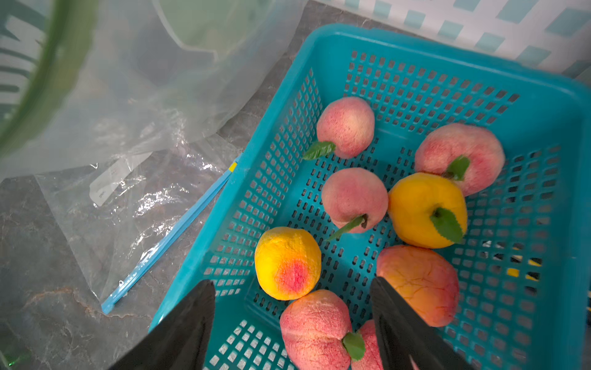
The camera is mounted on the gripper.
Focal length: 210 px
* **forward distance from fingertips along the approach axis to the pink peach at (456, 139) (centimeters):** 15
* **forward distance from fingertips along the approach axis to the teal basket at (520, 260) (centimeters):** 7
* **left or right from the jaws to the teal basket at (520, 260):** right
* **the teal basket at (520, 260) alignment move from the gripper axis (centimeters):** right by 19, then down by 5
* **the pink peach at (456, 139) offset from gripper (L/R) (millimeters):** right by 169
